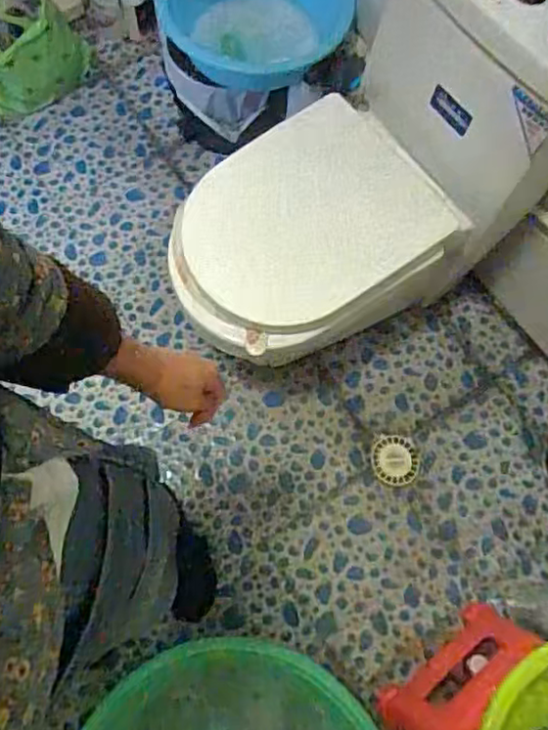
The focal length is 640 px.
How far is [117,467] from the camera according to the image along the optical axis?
0.530m

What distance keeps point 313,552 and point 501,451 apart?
1.527 feet

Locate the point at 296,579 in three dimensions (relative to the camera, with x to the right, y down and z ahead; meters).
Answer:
(0.040, 0.417, 1.359)

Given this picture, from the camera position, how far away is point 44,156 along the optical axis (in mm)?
1625

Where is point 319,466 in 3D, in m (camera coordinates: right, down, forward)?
(0.093, 0.211, 1.445)

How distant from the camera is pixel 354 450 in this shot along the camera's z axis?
4.795 ft

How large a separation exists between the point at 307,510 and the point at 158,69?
48.56 inches

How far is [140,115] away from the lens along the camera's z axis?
1.676 m

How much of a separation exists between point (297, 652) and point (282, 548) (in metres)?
0.183

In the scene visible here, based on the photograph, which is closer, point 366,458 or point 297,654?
point 297,654

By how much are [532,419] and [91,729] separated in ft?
3.539

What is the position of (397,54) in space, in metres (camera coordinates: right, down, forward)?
(0.213, -0.536, 1.054)

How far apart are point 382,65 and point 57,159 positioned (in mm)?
933

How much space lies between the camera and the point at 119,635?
129.1 centimetres

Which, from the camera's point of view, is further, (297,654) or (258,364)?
(258,364)

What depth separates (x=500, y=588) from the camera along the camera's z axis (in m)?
1.396

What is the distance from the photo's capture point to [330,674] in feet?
4.130

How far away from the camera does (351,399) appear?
4.876 feet

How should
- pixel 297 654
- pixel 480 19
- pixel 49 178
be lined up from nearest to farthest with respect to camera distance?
pixel 480 19
pixel 297 654
pixel 49 178

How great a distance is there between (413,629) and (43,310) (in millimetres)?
1161

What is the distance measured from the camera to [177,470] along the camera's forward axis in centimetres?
141.2

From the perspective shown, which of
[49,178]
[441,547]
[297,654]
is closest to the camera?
[297,654]

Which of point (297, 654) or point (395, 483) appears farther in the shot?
point (395, 483)
